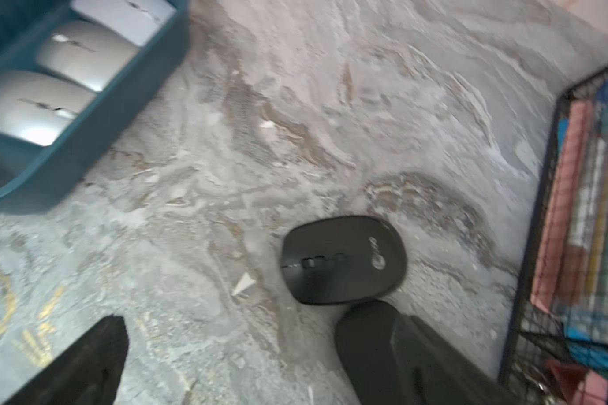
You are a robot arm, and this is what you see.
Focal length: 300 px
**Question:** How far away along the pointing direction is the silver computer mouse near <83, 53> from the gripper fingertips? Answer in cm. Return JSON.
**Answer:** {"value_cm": 20.8}

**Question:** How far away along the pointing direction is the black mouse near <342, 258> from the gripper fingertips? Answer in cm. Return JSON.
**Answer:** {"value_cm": 10.0}

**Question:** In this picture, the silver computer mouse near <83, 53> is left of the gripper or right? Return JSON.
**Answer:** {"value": "left"}

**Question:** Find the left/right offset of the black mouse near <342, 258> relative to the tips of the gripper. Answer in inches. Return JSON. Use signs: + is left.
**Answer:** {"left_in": -2.2}

